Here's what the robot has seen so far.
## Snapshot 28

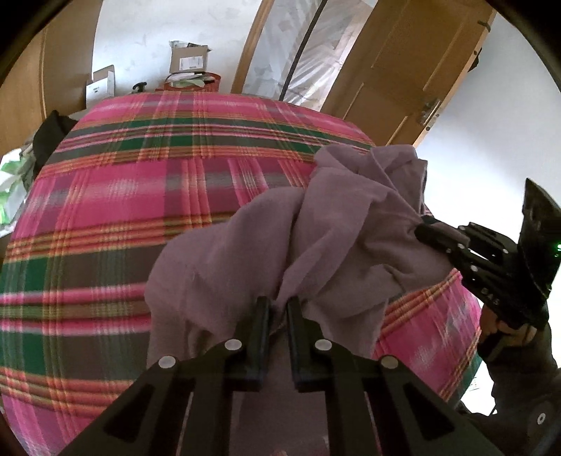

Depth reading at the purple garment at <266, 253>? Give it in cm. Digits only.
13.1
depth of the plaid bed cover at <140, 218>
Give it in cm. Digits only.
18.1
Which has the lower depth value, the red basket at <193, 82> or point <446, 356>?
point <446, 356>
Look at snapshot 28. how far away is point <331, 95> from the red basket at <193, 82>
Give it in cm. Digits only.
121.0
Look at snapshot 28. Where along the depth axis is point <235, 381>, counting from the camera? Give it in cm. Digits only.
6.4
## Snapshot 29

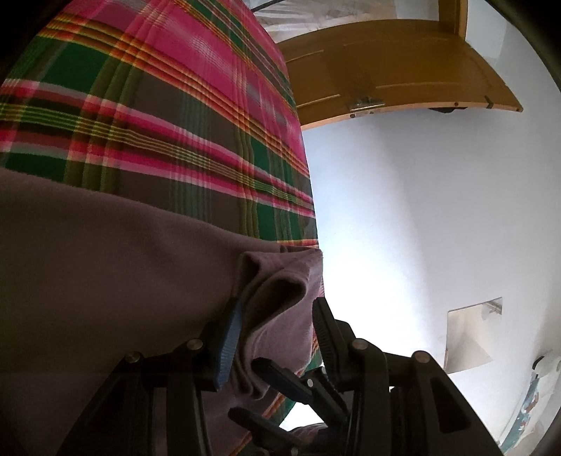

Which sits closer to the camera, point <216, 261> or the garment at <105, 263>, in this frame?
garment at <105, 263>
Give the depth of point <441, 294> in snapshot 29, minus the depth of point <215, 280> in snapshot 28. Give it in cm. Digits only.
78.1
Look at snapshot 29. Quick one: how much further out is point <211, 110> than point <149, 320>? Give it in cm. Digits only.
6.2
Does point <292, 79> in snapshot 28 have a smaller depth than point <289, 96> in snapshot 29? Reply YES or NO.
NO.
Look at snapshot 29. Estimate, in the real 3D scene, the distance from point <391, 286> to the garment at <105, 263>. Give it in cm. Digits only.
120.6
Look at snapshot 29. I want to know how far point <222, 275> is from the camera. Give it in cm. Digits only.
13.1
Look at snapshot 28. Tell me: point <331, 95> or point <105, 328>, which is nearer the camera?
point <105, 328>
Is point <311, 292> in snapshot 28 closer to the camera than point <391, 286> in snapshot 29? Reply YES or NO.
YES.
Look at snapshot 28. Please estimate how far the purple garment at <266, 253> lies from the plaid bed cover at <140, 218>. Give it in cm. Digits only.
14.4
